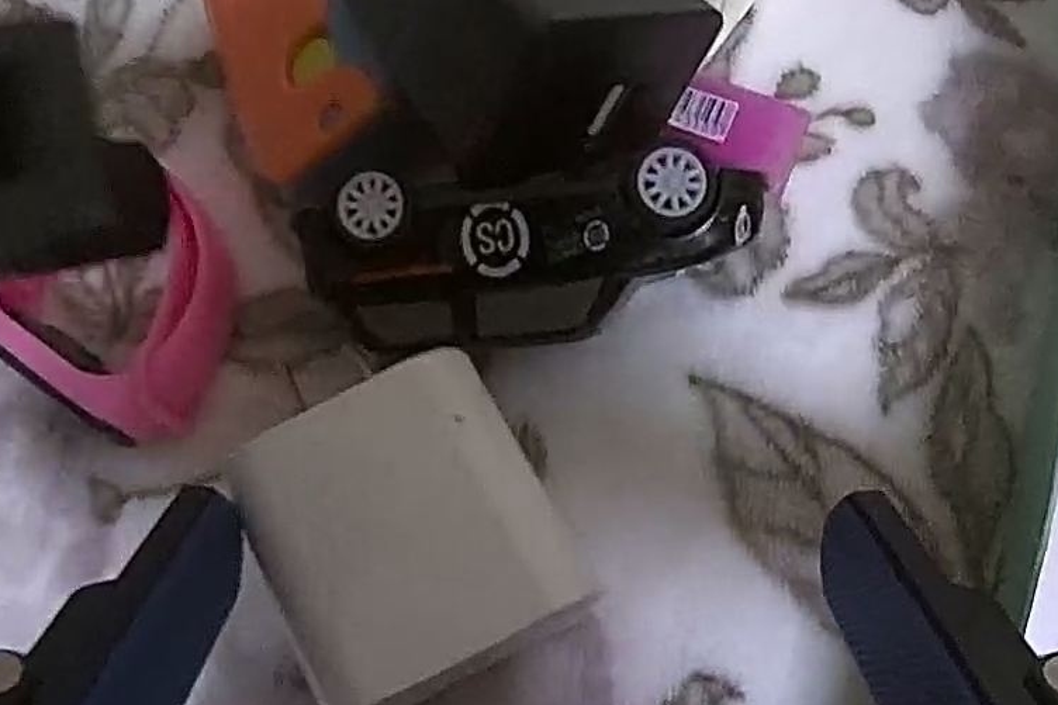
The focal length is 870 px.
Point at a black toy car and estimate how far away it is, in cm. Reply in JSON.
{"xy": [425, 262], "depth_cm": 12.5}
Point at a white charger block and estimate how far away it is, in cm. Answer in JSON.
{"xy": [410, 542], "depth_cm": 11.1}
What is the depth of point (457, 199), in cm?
12.5
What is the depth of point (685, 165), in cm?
12.0
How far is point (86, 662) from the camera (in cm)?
7.0
